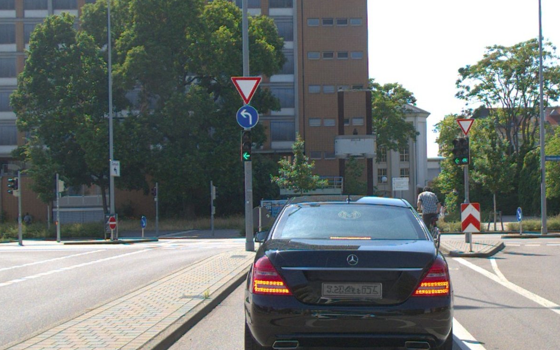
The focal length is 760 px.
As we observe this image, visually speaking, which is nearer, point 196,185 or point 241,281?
point 241,281

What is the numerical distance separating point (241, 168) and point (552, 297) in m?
51.1

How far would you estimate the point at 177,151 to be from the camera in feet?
196

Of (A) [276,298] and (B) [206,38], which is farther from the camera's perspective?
(B) [206,38]

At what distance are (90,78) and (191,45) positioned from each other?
810cm

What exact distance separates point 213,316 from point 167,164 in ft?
161

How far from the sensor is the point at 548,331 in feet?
28.4

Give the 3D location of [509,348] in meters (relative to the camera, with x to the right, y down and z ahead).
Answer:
(2.36, 1.70, 7.63)

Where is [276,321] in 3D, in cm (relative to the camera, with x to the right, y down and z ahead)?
(-3, 109, 595)

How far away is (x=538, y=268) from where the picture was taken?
53.4 feet

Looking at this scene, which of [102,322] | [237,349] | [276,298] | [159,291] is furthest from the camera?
[159,291]

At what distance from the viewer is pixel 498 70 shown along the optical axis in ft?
233

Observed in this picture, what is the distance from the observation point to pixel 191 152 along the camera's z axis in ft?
198

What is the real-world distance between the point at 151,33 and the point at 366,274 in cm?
5657

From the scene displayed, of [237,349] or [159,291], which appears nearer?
[237,349]

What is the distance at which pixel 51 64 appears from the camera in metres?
60.2

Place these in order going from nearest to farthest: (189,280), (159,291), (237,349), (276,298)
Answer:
1. (276,298)
2. (237,349)
3. (159,291)
4. (189,280)

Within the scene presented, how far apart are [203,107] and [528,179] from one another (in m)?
29.5

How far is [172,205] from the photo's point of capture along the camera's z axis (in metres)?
71.2

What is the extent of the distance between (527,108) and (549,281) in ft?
215

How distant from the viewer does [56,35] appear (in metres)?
59.5

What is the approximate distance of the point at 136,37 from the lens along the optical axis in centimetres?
6008

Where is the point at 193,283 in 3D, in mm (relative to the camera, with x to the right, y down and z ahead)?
(-1411, 1709, 12747)
